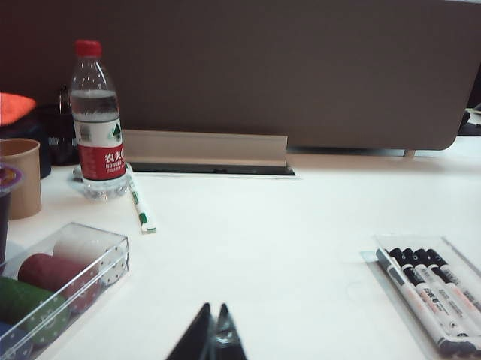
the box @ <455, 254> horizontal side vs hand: right
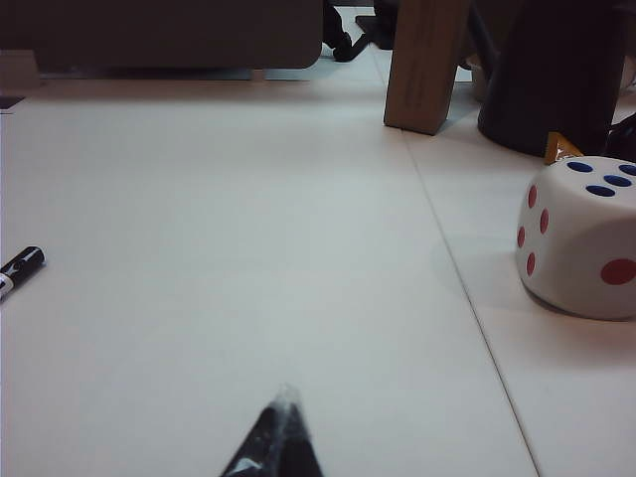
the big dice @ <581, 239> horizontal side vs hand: right
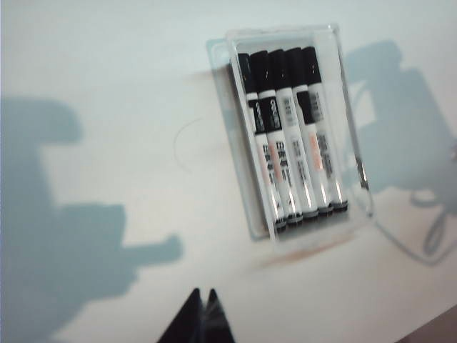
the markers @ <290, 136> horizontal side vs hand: right
